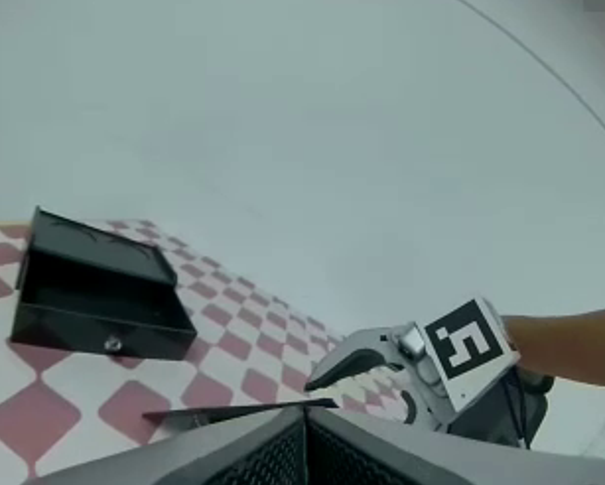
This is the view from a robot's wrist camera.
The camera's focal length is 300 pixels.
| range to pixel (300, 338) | 77.4 cm |
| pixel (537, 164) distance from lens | 94.8 cm |
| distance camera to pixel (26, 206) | 101.2 cm |
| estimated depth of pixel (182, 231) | 100.6 cm |
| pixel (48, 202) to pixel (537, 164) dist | 194.1 cm |
